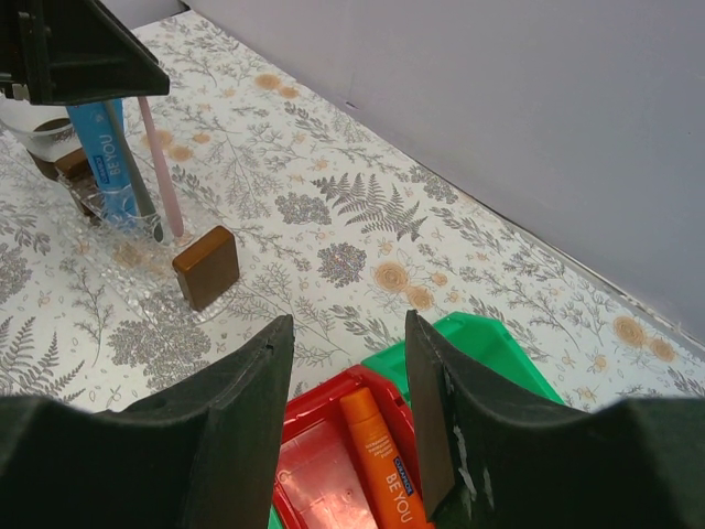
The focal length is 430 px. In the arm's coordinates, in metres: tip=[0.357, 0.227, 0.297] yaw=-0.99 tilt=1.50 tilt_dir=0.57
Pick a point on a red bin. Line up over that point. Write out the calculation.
Red bin: pixel (331, 400)
Spot straight below the gripper: (307, 476)
Offset right in the picture ≈ 0.015 m
Offset up in the picture ≈ 0.054 m
Picture right, in the arm's axes = (cos(yaw), sin(yaw)) = (cos(-0.99), sin(-0.99)) = (0.549, -0.836)
Picture up, in the arm's axes = (-sin(yaw), cos(yaw)) = (0.836, 0.549)
Move = offset right × picture right + offset up × picture up = 0.015 × (0.549, -0.836) + 0.054 × (0.836, 0.549) = (0.053, 0.017) m
New position = tip + move = (0.357, 0.227) + (0.053, 0.017) = (0.410, 0.244) m
Length of the move = √(0.053² + 0.017²) = 0.056 m
Already lined up (within 0.02 m)? 0.056 ≥ 0.02, so no
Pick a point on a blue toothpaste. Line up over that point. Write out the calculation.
Blue toothpaste: pixel (108, 160)
Spot straight below the gripper: (307, 476)
Offset right in the picture ≈ -0.206 m
Offset up in the picture ≈ 0.243 m
Picture right, in the arm's axes = (cos(yaw), sin(yaw)) = (cos(-0.99), sin(-0.99)) = (0.549, -0.836)
Picture up, in the arm's axes = (-sin(yaw), cos(yaw)) = (0.836, 0.549)
Move = offset right × picture right + offset up × picture up = -0.206 × (0.549, -0.836) + 0.243 × (0.836, 0.549) = (0.090, 0.306) m
New position = tip + move = (0.357, 0.227) + (0.090, 0.306) = (0.447, 0.533) m
Length of the move = √(0.090² + 0.306²) = 0.319 m
Already lined up (within 0.02 m)? 0.319 ≥ 0.02, so no
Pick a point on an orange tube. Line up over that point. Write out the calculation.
Orange tube: pixel (380, 459)
Spot straight below the gripper: (307, 476)
Offset right in the picture ≈ 0.057 m
Offset up in the picture ≈ 0.008 m
Picture right, in the arm's axes = (cos(yaw), sin(yaw)) = (cos(-0.99), sin(-0.99)) = (0.549, -0.836)
Picture up, in the arm's axes = (-sin(yaw), cos(yaw)) = (0.836, 0.549)
Move = offset right × picture right + offset up × picture up = 0.057 × (0.549, -0.836) + 0.008 × (0.836, 0.549) = (0.038, -0.043) m
New position = tip + move = (0.357, 0.227) + (0.038, -0.043) = (0.395, 0.184) m
Length of the move = √(0.038² + (-0.043)²) = 0.057 m
Already lined up (within 0.02 m)? 0.057 ≥ 0.02, so no
